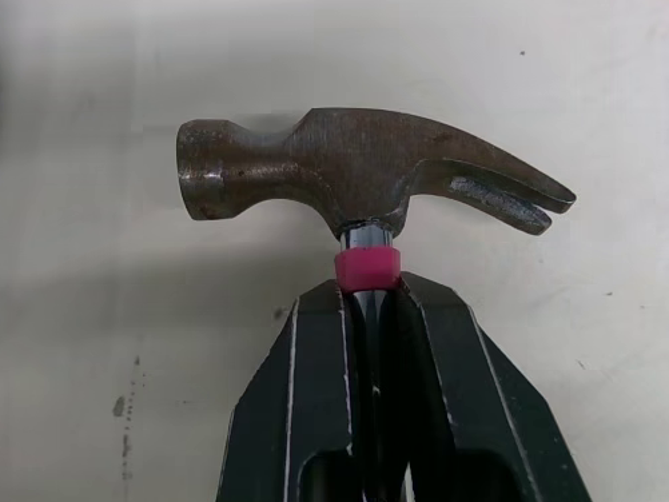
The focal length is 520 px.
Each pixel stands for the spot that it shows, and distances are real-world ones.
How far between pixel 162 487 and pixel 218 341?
0.03m

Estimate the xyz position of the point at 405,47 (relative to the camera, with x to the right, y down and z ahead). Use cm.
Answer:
(1.8, -5.2, 13.6)

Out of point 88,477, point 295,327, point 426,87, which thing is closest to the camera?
point 295,327

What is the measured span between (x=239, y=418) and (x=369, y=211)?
1.90 inches

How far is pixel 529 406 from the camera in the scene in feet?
0.21

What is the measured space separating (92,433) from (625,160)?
0.13 m

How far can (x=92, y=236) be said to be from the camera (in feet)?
0.39

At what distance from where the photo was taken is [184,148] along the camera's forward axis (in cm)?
9.9

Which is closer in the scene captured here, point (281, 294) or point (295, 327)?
point (295, 327)

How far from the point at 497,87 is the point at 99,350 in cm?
11.2

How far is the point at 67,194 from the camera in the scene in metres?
0.12

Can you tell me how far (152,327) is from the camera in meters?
0.11

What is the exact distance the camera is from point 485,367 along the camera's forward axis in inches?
2.68

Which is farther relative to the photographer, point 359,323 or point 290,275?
point 290,275

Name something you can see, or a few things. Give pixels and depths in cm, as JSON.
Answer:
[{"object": "hammer", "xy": [353, 182], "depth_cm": 10.0}]

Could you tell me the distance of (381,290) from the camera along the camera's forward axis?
94 millimetres

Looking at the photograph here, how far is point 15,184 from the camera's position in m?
0.12

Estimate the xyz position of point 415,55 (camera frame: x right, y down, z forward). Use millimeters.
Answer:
(20, -50, 135)
